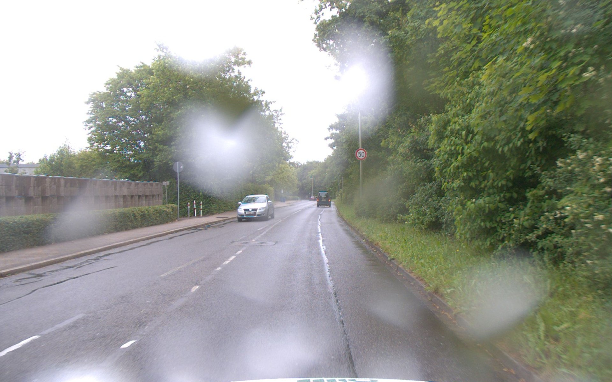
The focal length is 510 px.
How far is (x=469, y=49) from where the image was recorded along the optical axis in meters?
7.00

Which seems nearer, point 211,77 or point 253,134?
point 211,77

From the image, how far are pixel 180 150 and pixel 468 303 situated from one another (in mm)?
31761

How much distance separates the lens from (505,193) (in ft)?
26.9

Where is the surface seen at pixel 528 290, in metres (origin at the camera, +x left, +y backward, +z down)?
(-2.67, -6.31, 1.20)

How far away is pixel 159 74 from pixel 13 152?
49.5ft

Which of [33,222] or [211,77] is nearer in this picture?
[33,222]

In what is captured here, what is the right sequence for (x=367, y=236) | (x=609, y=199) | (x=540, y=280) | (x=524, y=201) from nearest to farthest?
1. (x=609, y=199)
2. (x=540, y=280)
3. (x=524, y=201)
4. (x=367, y=236)

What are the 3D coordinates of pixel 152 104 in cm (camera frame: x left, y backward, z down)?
(1113, -3620, -557)

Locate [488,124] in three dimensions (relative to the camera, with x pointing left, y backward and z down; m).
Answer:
(-2.43, -7.07, -0.83)

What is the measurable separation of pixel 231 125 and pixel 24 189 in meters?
21.6

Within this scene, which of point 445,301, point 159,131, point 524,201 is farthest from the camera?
point 159,131

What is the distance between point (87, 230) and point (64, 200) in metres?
1.58

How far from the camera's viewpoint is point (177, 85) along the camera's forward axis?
3589cm

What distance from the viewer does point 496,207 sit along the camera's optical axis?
26.3 ft

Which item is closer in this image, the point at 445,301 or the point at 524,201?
the point at 445,301

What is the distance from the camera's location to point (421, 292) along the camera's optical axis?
26.5ft

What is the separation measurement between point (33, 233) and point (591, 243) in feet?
47.0

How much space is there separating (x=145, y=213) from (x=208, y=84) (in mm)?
13996

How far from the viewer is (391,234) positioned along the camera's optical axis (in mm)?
14608

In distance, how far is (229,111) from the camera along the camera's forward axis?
42.7 metres

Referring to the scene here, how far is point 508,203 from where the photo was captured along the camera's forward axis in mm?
8278

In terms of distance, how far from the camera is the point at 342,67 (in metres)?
14.8
